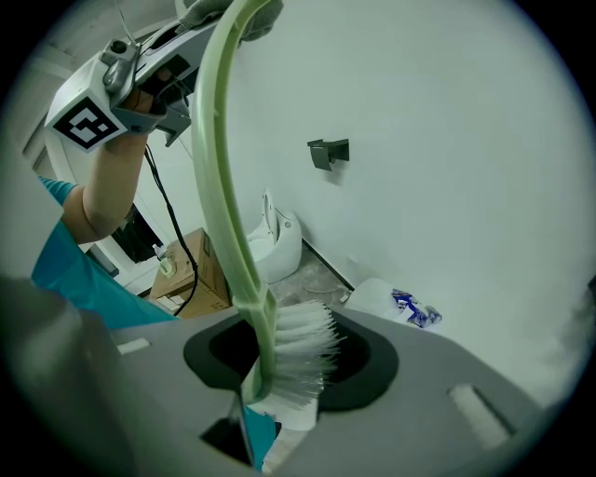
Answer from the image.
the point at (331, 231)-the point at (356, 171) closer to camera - The point at (356, 171).
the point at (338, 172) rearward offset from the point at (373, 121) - 29 cm.
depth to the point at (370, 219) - 63 cm.
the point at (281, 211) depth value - 113 cm.
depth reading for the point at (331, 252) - 115 cm.
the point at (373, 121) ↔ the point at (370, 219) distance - 42 cm.
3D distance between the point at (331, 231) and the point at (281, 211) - 43 cm.
